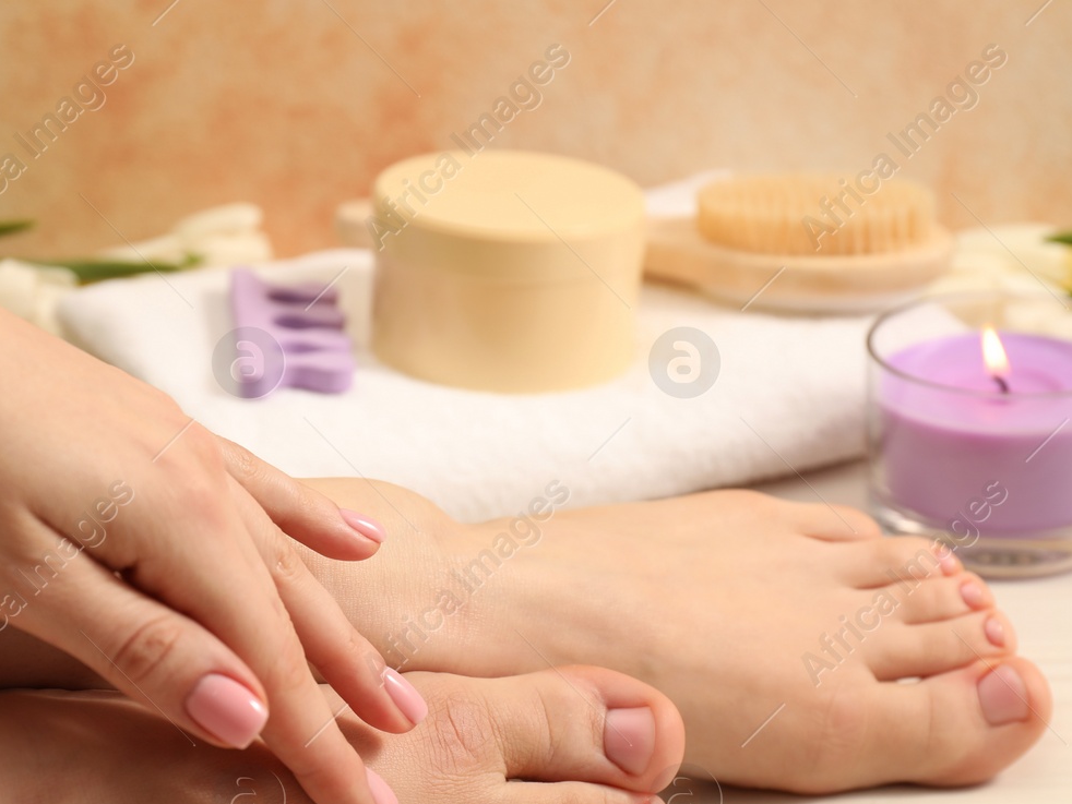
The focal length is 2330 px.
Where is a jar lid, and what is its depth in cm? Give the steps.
Position in the image: (507, 213)
Endpoints: (373, 203), (642, 220)
Span in pixels = √((642 - 373)² + (220 - 203)²) = 270 px
Actual span ≈ 9.0 cm
Depth = focal length · actual span / span in pixels = 2330 · 9.0 / 270 = 77.7 cm
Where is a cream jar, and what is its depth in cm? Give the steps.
Position in the image: (507, 270)
Endpoints: (377, 259), (639, 283)
Span in pixels = √((639 - 377)² + (283 - 259)²) = 263 px
Actual span ≈ 8.9 cm
Depth = focal length · actual span / span in pixels = 2330 · 8.9 / 263 = 78.8 cm
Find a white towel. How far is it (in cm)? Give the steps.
Position in the image: (492, 431)
Endpoints: (66, 334), (856, 431)
Span in pixels = √((856 - 66)² + (431 - 334)²) = 796 px
Actual span ≈ 27.0 cm
Depth = focal length · actual span / span in pixels = 2330 · 27.0 / 796 = 79.0 cm
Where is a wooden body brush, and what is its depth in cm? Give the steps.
Position in the image: (801, 243)
Endpoints: (647, 247), (952, 239)
Span in pixels = √((952 - 647)² + (247 - 239)²) = 305 px
Actual span ≈ 10.9 cm
Depth = focal length · actual span / span in pixels = 2330 · 10.9 / 305 = 83.3 cm
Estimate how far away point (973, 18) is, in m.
0.899
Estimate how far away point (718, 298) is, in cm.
85.8
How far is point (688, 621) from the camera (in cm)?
67.2
